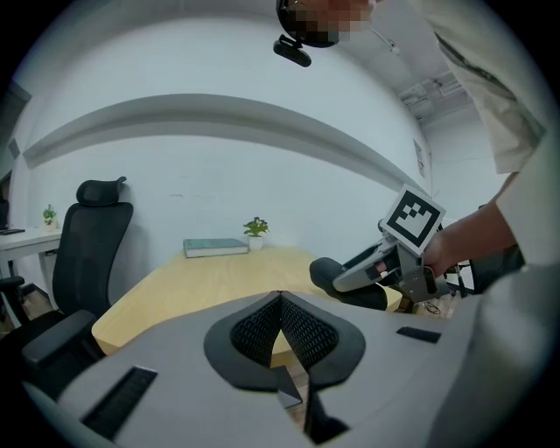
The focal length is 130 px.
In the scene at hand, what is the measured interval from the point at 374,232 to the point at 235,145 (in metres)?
1.313

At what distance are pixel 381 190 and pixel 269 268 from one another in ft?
4.375

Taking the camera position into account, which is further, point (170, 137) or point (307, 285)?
point (170, 137)

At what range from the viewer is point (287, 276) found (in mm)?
372

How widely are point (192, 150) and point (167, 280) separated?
0.658 metres

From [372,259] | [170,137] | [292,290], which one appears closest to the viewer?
[372,259]

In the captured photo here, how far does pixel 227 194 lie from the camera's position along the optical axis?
26.06 inches

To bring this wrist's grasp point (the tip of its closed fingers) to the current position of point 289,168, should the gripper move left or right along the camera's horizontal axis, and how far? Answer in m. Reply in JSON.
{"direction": "right", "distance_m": 0.050}

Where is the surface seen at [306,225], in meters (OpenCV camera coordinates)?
(0.172, 0.003, 0.830)

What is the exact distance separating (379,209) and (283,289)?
1.272 meters

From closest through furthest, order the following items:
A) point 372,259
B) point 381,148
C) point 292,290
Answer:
1. point 372,259
2. point 292,290
3. point 381,148

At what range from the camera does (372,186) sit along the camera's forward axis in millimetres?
1034

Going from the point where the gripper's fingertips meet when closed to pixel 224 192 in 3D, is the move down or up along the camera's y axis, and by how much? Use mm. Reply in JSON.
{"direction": "up", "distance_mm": 222}

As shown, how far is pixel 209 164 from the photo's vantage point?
2.021ft

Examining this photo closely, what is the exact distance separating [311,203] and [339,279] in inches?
26.94

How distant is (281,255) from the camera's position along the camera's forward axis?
1.909ft

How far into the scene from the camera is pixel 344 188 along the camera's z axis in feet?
3.003

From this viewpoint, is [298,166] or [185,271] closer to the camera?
[185,271]

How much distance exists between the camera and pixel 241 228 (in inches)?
27.62

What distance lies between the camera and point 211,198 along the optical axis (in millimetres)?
636

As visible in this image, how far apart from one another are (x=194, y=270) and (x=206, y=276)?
5.2 centimetres

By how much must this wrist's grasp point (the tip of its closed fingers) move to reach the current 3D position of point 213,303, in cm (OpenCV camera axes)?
(-13.3, 9.6, 10.6)

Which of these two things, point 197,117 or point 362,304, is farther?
point 197,117

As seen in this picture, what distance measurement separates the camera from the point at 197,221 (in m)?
0.621

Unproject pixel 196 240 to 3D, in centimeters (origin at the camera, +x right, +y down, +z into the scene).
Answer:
(-37.6, 6.9, 53.8)

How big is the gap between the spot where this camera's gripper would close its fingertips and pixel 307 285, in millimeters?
248

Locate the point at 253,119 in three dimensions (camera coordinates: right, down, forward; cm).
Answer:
(-15.7, -63.1, 65.8)
